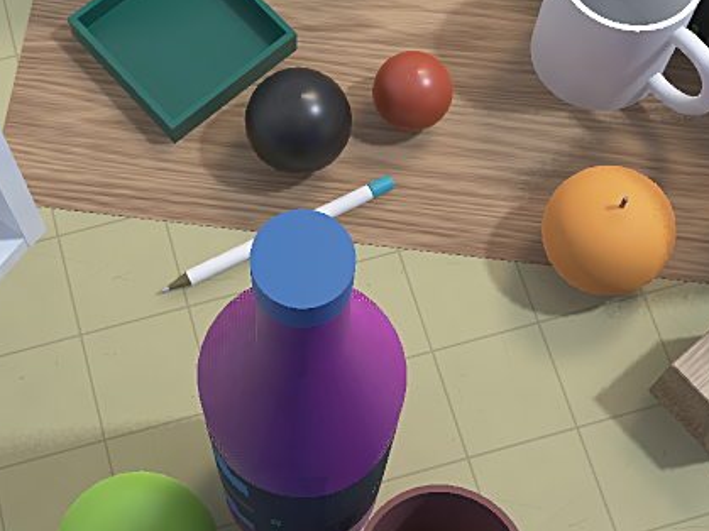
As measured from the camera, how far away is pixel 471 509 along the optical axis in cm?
56.0

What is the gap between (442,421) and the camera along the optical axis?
0.67 m

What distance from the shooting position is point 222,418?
465mm

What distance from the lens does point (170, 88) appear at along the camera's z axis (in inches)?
28.55

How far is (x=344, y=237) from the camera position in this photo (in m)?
0.38

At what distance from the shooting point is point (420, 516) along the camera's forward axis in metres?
0.58

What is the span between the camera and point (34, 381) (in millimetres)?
667
